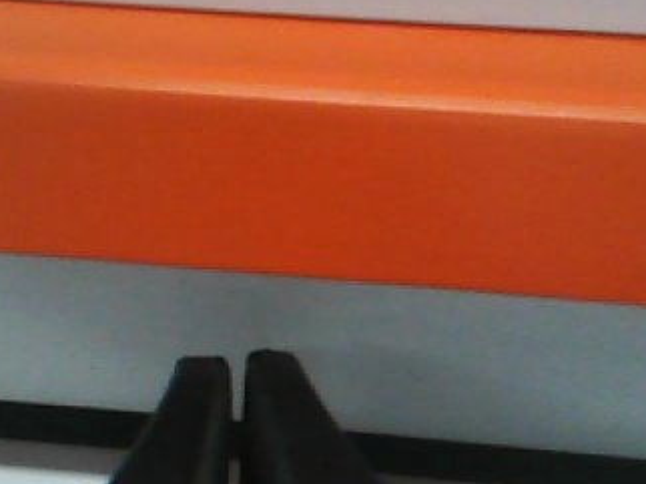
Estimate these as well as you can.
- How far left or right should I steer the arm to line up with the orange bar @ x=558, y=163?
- Right by 34 millimeters
